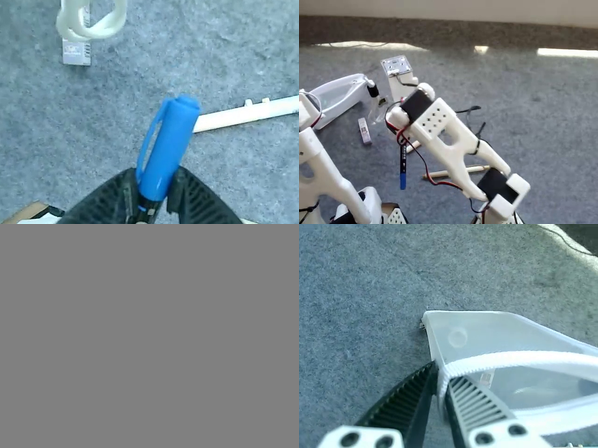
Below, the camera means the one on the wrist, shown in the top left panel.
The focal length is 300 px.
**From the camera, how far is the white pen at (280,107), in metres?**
0.205 metres

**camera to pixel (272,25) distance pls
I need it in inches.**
8.0 inches

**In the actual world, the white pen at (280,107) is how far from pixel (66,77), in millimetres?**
165 millimetres

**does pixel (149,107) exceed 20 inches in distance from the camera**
no

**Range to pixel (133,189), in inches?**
4.6 inches

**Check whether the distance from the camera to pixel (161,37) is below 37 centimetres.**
yes

